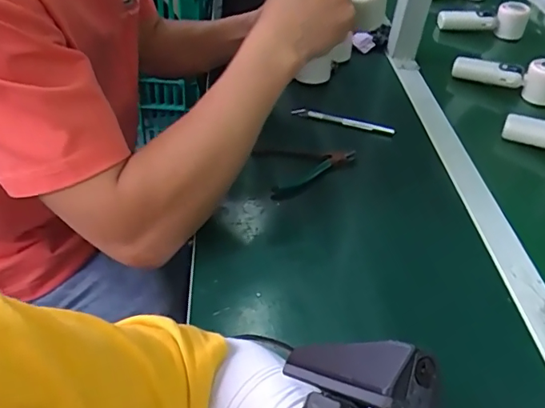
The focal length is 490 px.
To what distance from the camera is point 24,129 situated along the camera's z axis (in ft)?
1.316

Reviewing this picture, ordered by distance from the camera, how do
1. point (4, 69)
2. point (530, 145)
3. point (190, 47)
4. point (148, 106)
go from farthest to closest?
point (148, 106), point (190, 47), point (530, 145), point (4, 69)

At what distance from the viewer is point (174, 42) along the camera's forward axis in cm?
71.4

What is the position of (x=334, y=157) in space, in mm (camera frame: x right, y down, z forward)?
(72, -55, 575)

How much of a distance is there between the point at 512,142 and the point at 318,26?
0.374 m

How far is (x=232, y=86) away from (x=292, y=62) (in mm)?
63

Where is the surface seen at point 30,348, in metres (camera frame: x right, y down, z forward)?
(-0.094, 0.056, 0.195)

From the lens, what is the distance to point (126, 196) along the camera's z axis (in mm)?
424

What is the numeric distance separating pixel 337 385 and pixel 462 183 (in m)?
0.441

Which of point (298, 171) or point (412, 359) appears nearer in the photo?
point (412, 359)

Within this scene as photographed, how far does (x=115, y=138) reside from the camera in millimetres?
429

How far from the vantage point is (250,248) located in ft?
1.598

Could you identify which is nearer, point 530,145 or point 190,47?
point 530,145

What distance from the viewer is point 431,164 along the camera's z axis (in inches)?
23.85

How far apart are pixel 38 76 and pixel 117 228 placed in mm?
137

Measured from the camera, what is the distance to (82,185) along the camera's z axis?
0.413 m

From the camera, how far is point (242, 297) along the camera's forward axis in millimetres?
477

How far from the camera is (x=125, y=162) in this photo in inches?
16.95

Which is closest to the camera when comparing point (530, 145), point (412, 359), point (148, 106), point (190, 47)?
point (412, 359)

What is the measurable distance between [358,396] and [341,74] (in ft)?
2.044

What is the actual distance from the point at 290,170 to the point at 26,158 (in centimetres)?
27.0

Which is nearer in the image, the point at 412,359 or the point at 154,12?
the point at 412,359

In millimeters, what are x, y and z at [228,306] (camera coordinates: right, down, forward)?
(-42, 98, 472)
